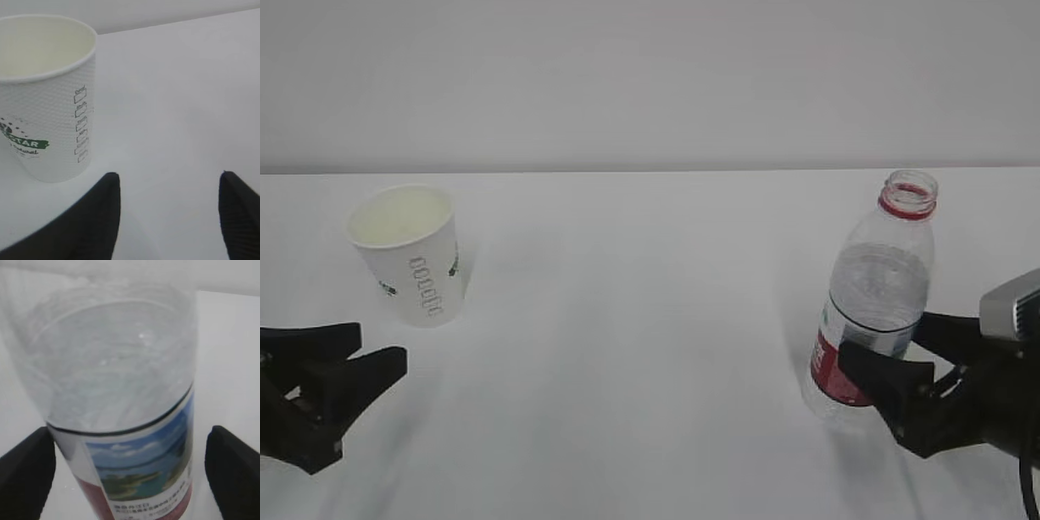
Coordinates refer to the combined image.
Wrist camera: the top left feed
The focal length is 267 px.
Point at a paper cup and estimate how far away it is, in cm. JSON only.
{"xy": [46, 97], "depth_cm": 15.9}
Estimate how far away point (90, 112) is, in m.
0.204
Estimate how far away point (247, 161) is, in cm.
26.4
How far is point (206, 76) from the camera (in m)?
0.372
